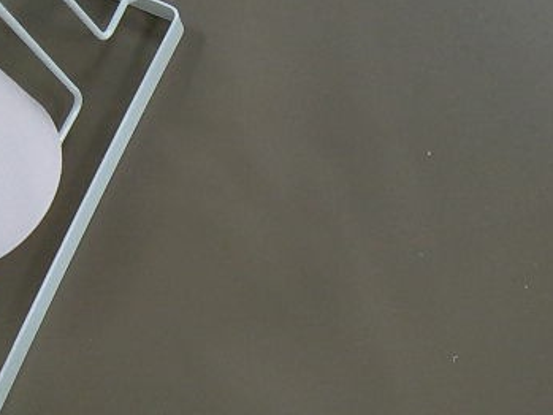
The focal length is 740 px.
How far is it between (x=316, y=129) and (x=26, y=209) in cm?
14.7

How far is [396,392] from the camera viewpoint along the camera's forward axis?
1.026 ft

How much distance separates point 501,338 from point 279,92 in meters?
0.152

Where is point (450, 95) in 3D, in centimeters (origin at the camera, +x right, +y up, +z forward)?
(8.3, 5.3, 34.8)

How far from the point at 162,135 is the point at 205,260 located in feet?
0.206

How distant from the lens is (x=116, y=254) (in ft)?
1.100

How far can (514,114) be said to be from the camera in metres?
0.344

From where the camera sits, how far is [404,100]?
0.349 m

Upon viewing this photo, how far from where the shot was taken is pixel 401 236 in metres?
0.331

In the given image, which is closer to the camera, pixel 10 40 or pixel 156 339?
pixel 156 339

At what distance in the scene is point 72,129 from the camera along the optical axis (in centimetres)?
35.1

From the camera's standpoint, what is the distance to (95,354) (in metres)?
0.324

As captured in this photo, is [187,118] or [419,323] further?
[187,118]

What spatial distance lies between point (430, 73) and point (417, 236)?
80mm

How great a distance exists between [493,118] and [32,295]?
0.225 meters

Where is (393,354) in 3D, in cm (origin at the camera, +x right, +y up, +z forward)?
(5.1, -6.4, 31.7)

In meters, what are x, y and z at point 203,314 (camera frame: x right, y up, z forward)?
(-0.032, -0.047, 0.326)

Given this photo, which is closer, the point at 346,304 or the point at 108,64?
the point at 346,304

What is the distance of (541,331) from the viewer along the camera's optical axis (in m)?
0.316

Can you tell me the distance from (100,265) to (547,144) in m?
0.212

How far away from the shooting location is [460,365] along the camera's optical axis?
0.314m
